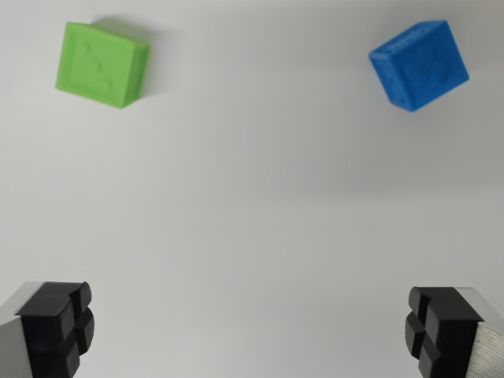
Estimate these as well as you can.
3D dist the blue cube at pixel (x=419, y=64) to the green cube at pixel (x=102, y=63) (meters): 0.260
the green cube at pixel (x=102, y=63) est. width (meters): 0.070
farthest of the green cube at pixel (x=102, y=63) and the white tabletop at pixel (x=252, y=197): white tabletop
